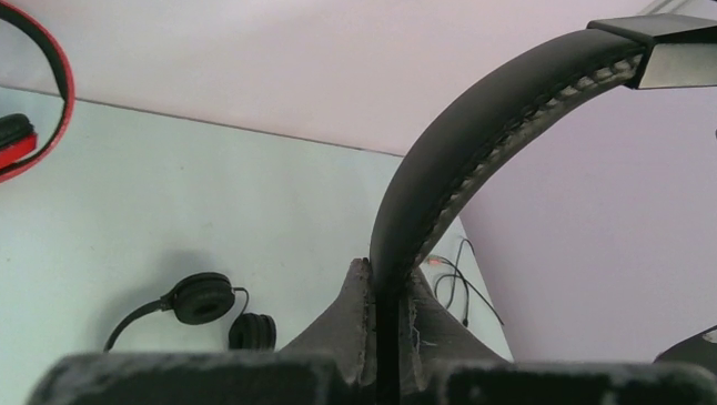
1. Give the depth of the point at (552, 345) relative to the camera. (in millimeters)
The point at (552, 345) sits about 926 millimeters away.
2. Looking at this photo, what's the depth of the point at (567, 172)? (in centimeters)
About 92.3 centimeters.
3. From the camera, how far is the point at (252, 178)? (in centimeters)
76.3 centimeters or so.
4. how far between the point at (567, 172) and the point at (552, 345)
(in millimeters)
My estimate is 350 millimeters.
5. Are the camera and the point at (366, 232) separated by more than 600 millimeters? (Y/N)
Y.
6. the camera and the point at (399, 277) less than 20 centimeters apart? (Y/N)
Y.
